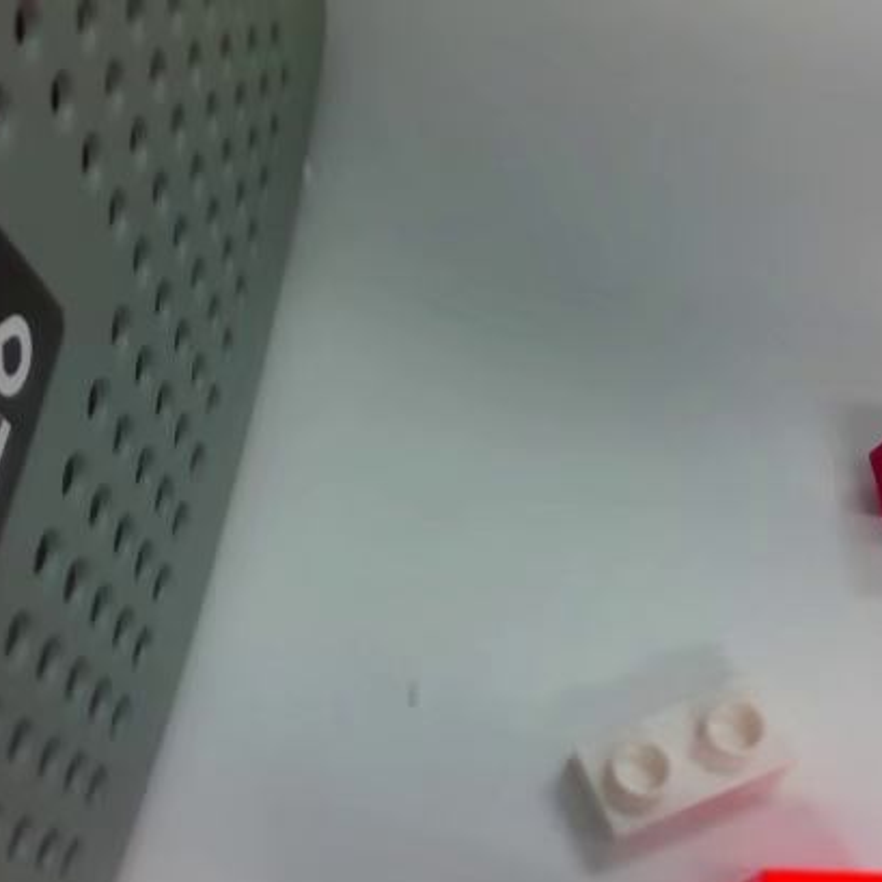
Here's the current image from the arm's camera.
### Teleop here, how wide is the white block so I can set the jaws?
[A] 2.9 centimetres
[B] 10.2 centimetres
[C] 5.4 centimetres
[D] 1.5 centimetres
[D] 1.5 centimetres

